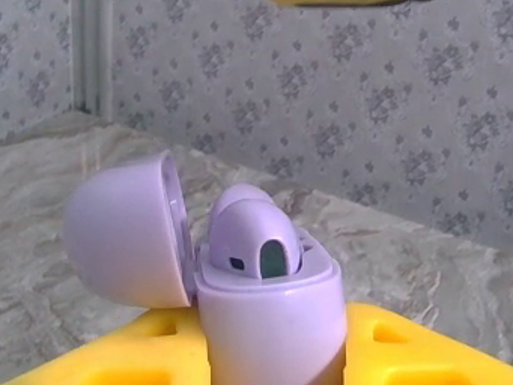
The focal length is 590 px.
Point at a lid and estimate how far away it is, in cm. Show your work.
Pixel: (128, 245)
Edge pixels: (115, 168), (138, 306)
Size in pixels = √((138 − 115)² + (306 − 168)²) = 140 px
Actual size ≈ 1.9 cm
Distance from the camera = focal length × actual size / size in pixels = 590 × 1.9 / 140 = 8.0 cm
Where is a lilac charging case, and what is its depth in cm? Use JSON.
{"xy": [262, 283], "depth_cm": 7.5}
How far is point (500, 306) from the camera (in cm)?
53.9
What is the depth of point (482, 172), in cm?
67.5
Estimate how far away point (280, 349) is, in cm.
7.2
